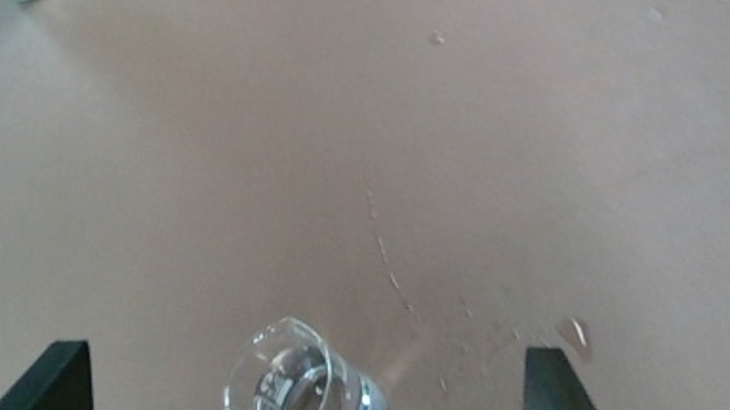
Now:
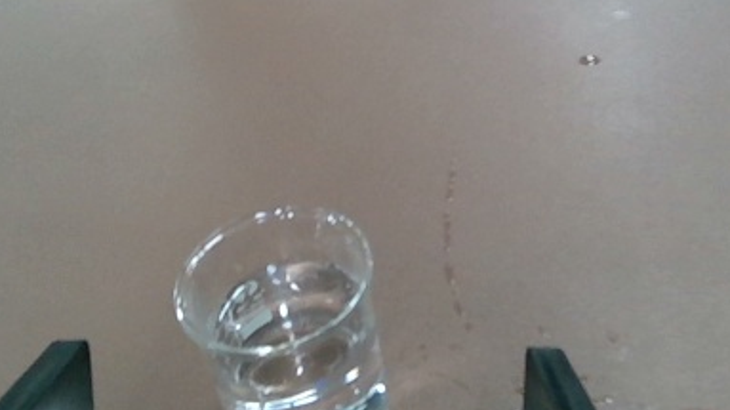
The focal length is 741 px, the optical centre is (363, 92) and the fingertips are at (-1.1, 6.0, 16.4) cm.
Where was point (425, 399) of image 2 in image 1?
[406, 382]
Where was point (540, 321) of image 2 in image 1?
[460, 295]
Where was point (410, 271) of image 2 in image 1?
[365, 288]
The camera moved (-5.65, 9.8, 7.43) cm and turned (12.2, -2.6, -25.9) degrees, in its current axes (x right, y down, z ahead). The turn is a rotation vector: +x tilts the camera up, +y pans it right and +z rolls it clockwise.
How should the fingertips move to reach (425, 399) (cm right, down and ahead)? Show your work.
Match in image 1: (406, 382)
Lens distortion: small
Corrected for the turn = (406, 382) rotated by (-12.2, 2.6, 25.9) degrees = (261, 574)
Shift in y = 574 - 399 = 175 px
Pixels from centre = 574 - 92 = 482 px
Depth = (focal length * move down - pixels from centre * move ahead) / shift = (741 * 9.8 - 482 * 7.43) / 175 = (7261.8 - 3581.26) / 175 = 3680.54 / 175 = 21.0 cm
Right of the camera = (x - centre x) * depth / focal length = (425 - 363) * 21.0 / 741 = 1.8 cm
Down from the camera = (y - centre y) * depth / focal length = (399 - 92) * 21.0 / 741 = 8.7 cm
Offset = (right, down, depth) - fingertips = (1.8, 8.7, 21.0) - (-1.1, 6.0, 16.4) = (2.9, 2.7, 4.6) cm
Is that point where the fingertips would close? no
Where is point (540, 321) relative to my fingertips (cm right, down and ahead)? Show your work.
Match in image 1: (460, 295)
Lens distortion: small
Corrected for the turn = (460, 295) rotated by (-12.2, 2.6, 25.9) degrees = (358, 507)
Shift in y = 507 - 321 = 186 px
Pixels from centre = 507 - 92 = 415 px
Depth = (focal length * move down - pixels from centre * move ahead) / shift = (741 * 9.8 - 415 * 7.43) / 186 = (7261.8 - 3083.45) / 186 = 4178.35 / 186 = 22.5 cm
Right of the camera = (x - centre x) * depth / focal length = (540 - 363) * 22.5 / 741 = 5.4 cm
Down from the camera = (y - centre y) * depth / focal length = (321 - 92) * 22.5 / 741 = 7.0 cm
Offset = (right, down, depth) - fingertips = (5.4, 7.0, 22.5) - (-1.1, 6.0, 16.4) = (6.5, 1.0, 6.1) cm
Is that point where the fingertips would close? no
